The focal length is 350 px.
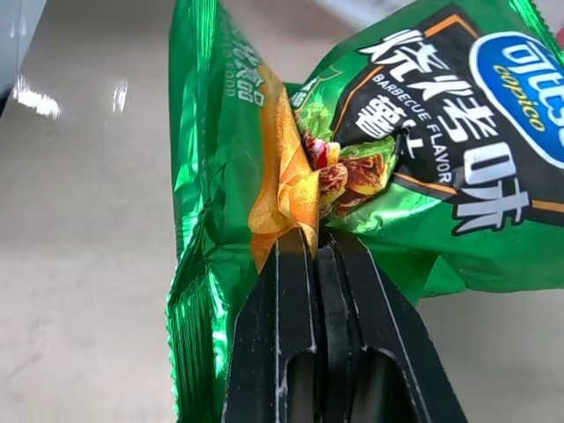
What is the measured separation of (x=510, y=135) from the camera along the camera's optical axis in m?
0.089

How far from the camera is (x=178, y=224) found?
9.7 cm

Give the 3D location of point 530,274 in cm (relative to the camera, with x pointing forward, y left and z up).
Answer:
(9.5, -7.0, -1.8)

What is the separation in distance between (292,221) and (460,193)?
0.043 m

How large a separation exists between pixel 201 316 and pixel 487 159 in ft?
0.269

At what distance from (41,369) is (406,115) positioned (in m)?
0.174

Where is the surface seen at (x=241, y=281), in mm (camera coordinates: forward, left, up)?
(93, 10, -19)

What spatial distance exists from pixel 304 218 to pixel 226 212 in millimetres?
21

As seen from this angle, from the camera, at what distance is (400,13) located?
117mm

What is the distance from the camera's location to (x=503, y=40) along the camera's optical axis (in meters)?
0.103

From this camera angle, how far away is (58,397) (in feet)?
0.472

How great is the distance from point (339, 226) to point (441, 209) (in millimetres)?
26

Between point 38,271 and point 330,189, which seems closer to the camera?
point 330,189

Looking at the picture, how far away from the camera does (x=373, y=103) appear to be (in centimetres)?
9.7

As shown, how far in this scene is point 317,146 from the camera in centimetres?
10.2

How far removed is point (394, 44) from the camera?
0.105m

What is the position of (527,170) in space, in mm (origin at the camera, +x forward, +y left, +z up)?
(86, -63, 10)

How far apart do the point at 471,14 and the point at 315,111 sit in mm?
57

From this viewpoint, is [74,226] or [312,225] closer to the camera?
[312,225]

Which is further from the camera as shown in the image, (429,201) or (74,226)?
(74,226)

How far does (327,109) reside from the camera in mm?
105
